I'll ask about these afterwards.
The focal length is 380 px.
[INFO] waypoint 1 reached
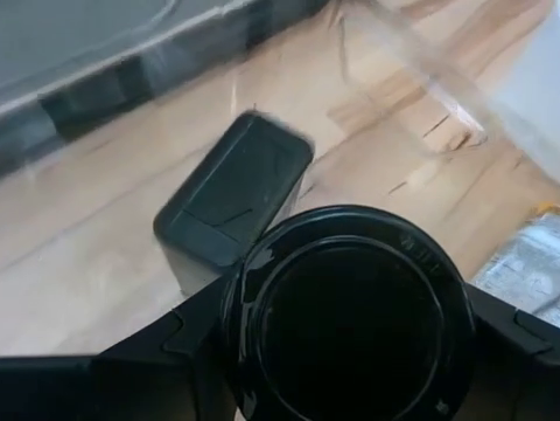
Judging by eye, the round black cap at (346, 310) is 6.8 centimetres from the camera.
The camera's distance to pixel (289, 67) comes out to 26.3 centimetres.
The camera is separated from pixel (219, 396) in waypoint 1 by 7.4 centimetres.
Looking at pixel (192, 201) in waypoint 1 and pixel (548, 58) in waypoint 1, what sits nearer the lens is pixel (192, 201) in waypoint 1.
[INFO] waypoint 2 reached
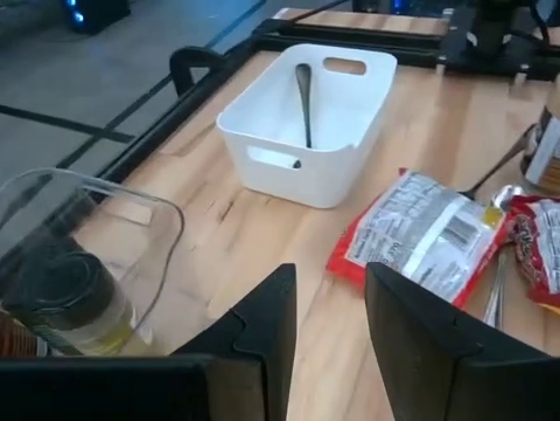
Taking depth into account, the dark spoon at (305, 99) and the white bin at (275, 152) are 12.8 centimetres apart.
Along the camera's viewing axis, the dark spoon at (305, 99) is 46.7 centimetres out.
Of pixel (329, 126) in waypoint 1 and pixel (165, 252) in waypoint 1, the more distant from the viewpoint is pixel (329, 126) in waypoint 1.
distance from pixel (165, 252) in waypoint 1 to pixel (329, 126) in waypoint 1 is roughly 15.5 centimetres
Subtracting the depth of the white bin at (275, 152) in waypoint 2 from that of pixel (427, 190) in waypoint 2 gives -5.0 centimetres.
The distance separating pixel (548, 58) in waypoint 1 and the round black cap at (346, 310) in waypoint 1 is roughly 22.3 centimetres.
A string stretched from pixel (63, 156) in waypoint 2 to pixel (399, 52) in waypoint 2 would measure 203.9 centimetres.
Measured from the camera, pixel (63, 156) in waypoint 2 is 210.0 centimetres away.
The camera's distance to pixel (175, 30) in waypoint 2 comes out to 316.4 centimetres.
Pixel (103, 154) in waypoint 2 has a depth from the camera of 206.4 centimetres.
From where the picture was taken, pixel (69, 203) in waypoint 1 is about 20.5 centimetres away.
